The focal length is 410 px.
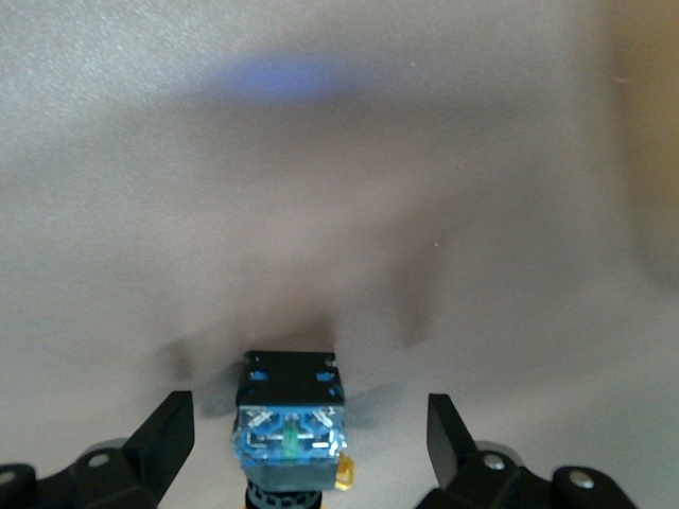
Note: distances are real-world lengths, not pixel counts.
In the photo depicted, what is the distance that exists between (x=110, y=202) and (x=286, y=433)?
9.0cm

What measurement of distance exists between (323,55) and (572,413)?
17.7 centimetres

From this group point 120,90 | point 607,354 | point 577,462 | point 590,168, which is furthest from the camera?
point 577,462

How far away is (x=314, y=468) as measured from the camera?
13.2cm

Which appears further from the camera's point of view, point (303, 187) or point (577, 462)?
point (577, 462)

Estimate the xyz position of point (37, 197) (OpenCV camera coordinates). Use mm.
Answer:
(-91, -18, 122)

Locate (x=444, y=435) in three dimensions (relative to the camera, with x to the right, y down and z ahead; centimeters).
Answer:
(3.1, 5.4, 12.4)

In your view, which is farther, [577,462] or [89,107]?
[577,462]

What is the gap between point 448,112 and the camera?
125 mm

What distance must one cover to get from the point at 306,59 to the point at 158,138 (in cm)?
4.8

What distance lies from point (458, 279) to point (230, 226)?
81mm

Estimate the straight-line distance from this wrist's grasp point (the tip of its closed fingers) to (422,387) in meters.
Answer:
0.04

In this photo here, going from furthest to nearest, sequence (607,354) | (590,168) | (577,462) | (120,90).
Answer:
(577,462) > (607,354) > (590,168) > (120,90)

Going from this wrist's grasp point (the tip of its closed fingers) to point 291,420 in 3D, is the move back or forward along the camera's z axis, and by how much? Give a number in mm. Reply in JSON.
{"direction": "back", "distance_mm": 37}

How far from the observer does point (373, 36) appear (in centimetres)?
11.5

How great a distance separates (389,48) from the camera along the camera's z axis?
11.7 centimetres

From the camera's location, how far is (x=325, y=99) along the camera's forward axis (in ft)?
0.39

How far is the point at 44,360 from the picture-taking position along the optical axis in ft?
0.47

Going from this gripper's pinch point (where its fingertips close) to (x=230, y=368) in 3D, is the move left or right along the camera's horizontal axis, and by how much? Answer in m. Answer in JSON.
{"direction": "left", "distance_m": 0.030}

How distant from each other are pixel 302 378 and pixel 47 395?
9.5 centimetres

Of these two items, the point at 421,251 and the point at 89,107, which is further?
the point at 421,251

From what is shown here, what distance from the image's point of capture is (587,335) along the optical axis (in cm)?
16.3

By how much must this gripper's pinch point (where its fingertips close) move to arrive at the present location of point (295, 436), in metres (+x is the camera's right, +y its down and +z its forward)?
(-0.004, -0.003, -0.036)

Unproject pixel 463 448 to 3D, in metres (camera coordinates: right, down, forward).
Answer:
(0.034, 0.054, 0.115)

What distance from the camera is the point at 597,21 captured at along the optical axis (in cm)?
11.9

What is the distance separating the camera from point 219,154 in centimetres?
12.2

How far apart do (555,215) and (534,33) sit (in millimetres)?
59
